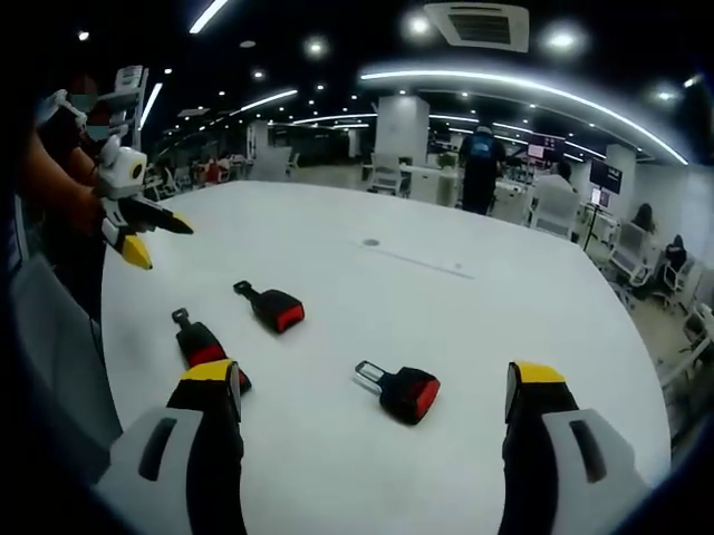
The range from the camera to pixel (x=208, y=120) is 14.4 feet.
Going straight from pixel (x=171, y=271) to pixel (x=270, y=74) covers 18.5 feet.
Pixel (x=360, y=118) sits 17.4 feet from the camera.
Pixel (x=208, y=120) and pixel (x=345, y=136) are 12.7 feet apart.
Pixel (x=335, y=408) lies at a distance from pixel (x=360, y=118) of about 21.0 feet.
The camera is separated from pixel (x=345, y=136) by 18.4 feet.
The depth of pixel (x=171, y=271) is 1.3 feet.
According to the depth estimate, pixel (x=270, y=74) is 12.2 feet from the camera.
